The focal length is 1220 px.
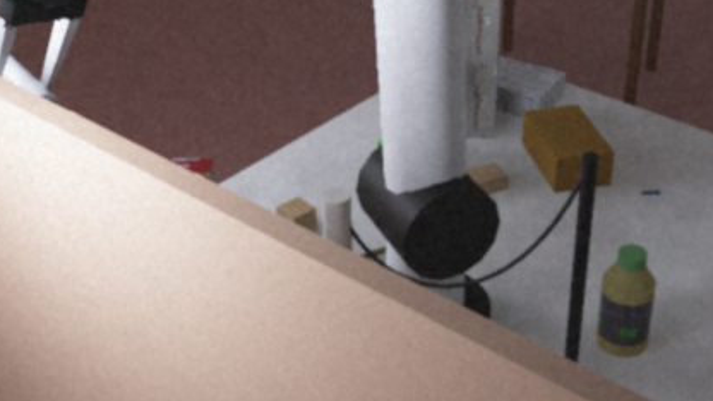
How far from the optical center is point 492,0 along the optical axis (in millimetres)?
1568

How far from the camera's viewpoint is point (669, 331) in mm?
1329

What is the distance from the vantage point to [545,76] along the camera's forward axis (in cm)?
174.8

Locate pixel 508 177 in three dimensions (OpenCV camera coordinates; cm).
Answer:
(19.4, -3.0, 156.3)

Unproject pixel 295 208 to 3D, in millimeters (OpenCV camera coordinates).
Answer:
(-74, 9, 1485)

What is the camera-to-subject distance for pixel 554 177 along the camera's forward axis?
155.3 cm

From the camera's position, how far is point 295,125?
9.758 feet

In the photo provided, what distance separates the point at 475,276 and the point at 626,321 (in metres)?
0.210

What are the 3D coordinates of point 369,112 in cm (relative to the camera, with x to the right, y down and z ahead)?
(1.9, -12.6, 175.1)

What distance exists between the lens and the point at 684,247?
57.39 inches

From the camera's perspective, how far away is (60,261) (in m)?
0.925

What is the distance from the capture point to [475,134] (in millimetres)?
1679

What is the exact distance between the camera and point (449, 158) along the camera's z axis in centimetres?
118.7
